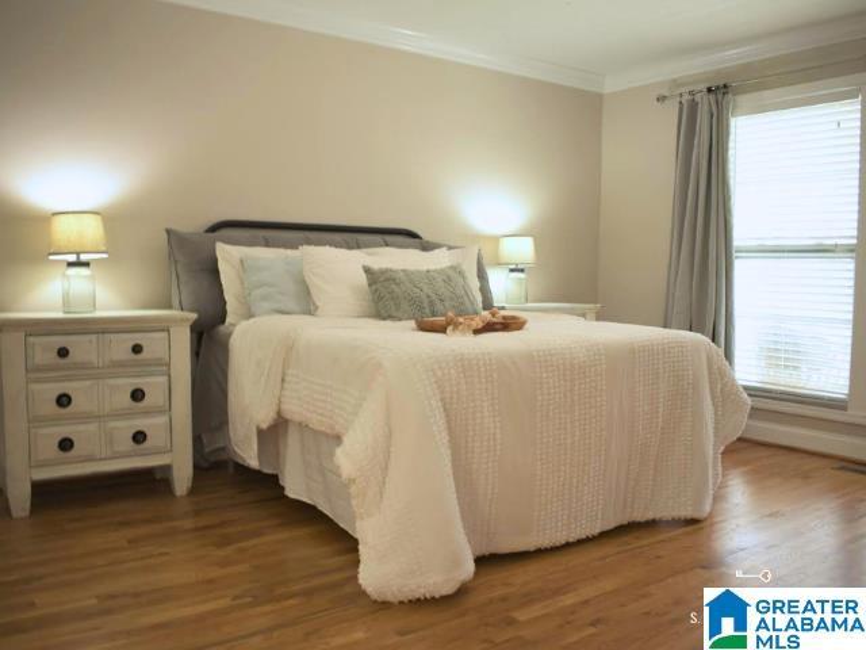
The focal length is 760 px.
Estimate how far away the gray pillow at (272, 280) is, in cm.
357.4
